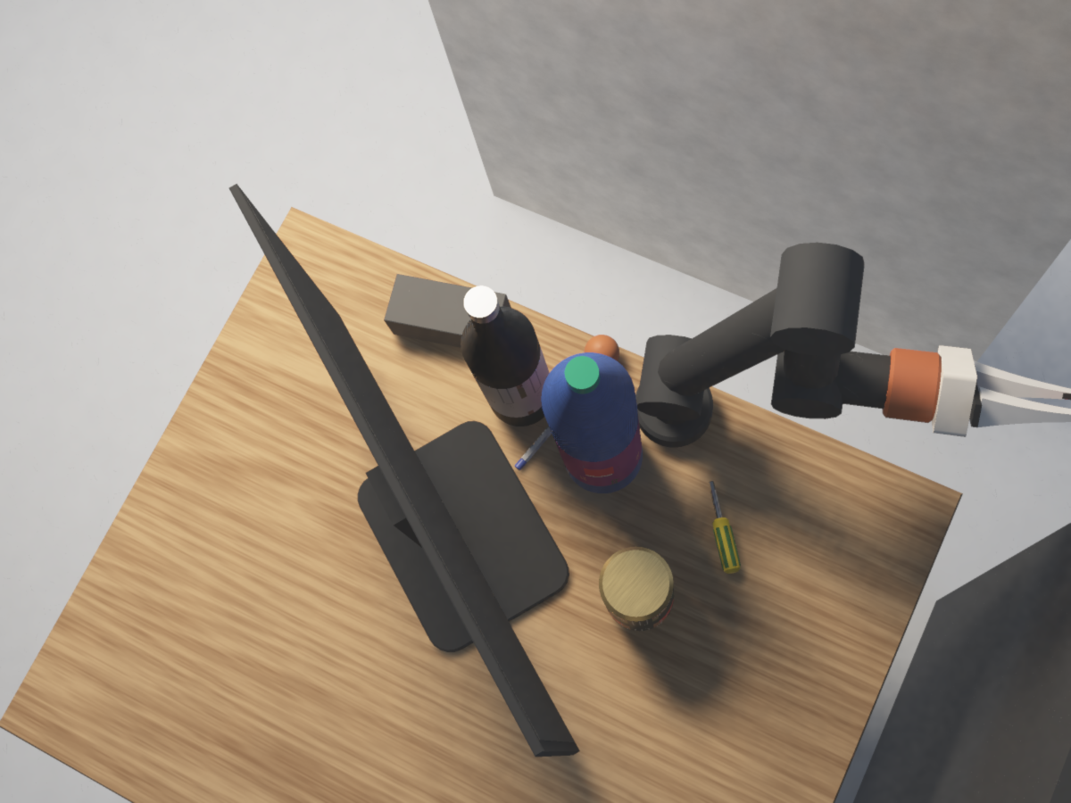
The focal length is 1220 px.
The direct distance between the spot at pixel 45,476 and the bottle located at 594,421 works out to 140 cm.
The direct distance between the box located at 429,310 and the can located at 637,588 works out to 40 cm.
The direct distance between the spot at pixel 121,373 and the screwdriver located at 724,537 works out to 131 cm.
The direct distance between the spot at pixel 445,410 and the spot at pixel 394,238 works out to 88 cm.
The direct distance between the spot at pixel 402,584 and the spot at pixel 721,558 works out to 35 cm.
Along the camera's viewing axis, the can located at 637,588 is 121 cm out.
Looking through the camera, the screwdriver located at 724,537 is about 130 cm away.
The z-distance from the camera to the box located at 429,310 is 138 cm.
